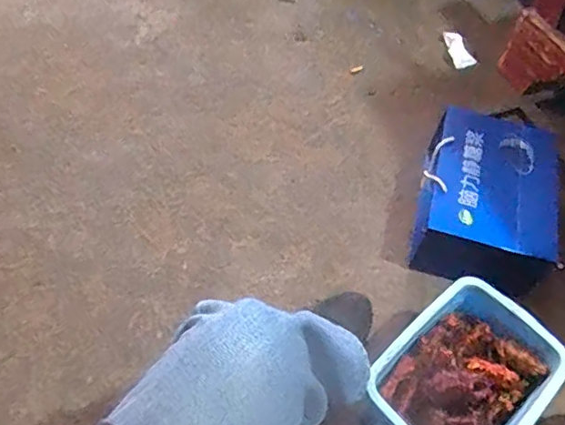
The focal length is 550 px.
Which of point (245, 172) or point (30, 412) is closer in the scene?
point (30, 412)

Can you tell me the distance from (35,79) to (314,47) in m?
0.65

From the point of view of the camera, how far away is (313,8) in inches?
56.14

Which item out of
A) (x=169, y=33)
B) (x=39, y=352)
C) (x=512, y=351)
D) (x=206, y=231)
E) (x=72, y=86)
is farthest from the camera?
(x=169, y=33)

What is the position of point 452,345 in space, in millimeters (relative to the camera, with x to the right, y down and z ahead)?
(256, 200, 820)

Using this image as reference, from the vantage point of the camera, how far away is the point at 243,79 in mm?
1282

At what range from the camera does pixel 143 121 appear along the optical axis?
1183mm

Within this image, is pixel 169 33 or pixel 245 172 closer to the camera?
pixel 245 172

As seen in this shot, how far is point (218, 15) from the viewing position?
1.41 meters

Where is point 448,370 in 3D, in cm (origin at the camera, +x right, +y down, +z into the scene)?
(23.6, 22.4, 77.2)

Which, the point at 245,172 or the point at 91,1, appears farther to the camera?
the point at 91,1

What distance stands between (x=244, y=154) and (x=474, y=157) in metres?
0.46

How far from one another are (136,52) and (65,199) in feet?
1.48

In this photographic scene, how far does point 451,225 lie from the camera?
0.91m

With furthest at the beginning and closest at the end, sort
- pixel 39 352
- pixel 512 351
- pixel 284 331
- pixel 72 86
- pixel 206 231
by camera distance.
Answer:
pixel 72 86, pixel 206 231, pixel 39 352, pixel 512 351, pixel 284 331

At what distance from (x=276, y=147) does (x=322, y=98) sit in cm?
19.0

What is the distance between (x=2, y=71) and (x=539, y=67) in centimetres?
116.6

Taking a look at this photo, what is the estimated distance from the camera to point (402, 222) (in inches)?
45.06

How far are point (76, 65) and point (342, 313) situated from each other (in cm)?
85.0

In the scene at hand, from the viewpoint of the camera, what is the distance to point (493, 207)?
3.061 ft

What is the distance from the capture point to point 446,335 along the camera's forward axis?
82.7 cm

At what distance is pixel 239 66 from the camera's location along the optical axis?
1.31m

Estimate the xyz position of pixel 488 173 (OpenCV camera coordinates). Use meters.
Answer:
(0.368, -0.070, 0.976)
